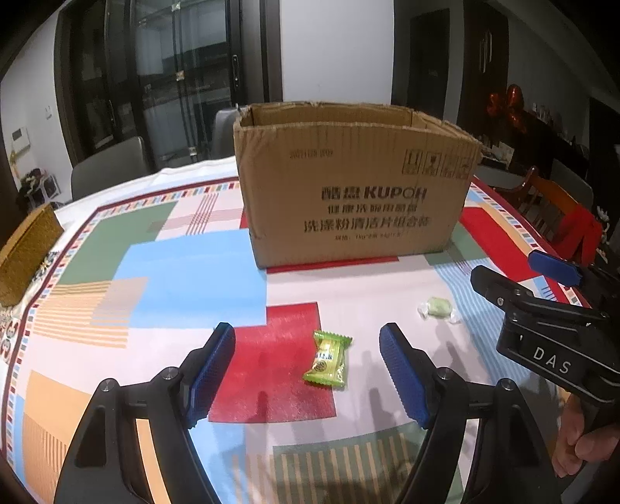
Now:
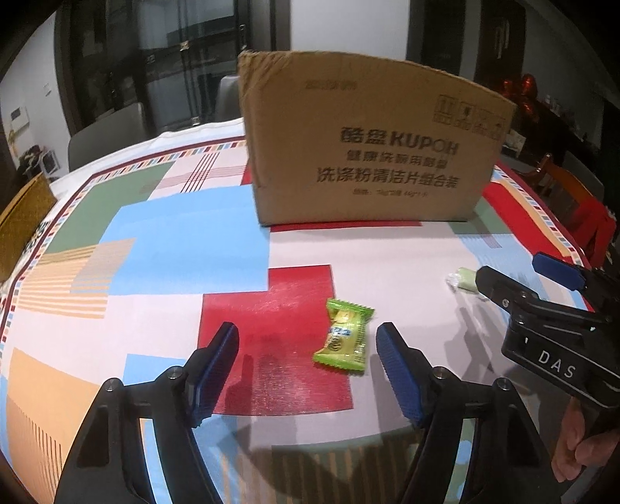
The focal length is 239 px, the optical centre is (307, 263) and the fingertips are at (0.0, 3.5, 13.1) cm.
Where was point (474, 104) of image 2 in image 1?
[439, 152]
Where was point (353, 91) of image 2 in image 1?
[330, 157]
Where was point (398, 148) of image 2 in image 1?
[371, 199]
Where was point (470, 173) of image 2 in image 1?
[440, 211]
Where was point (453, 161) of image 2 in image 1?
[423, 203]
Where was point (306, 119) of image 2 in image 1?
[292, 183]
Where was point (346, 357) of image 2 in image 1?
[329, 376]
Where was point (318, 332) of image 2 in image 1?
[307, 357]
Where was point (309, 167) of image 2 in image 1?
[296, 221]
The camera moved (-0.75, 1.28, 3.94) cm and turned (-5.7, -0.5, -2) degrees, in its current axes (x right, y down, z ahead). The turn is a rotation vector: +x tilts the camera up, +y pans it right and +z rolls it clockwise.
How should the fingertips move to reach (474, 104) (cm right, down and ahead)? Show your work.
In image 1: (439, 152)
Lens distortion: too large to triangulate
Depth ≈ 11.9 cm
Right of the camera ≈ 13.0 cm
Down from the camera ≈ -12.3 cm
From the fingertips = (right, down, depth) - fingertips = (13.0, -12.3, 11.9) - (0.0, 3.5, 13.1) = (13.0, -15.8, -1.2) cm
If I closed now, would that point be between the fingertips? no
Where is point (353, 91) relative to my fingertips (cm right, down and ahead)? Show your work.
In image 1: (330, 157)
Lens distortion: too large to triangulate
Depth ≈ 12.3 cm
Right of the camera ≈ 3.0 cm
Down from the camera ≈ -11.1 cm
From the fingertips = (right, down, depth) - fingertips = (3.0, -11.1, 12.3) - (0.0, 3.5, 13.1) = (3.0, -14.6, -0.8) cm
If I closed now, would that point be between the fingertips? no
